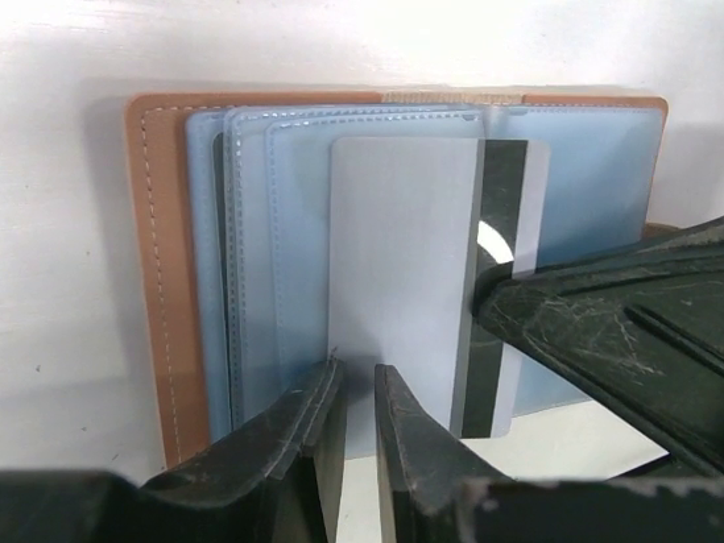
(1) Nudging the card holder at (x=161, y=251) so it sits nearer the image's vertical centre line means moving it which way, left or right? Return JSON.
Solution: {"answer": "right"}
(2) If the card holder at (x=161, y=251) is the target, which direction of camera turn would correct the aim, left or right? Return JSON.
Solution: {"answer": "left"}
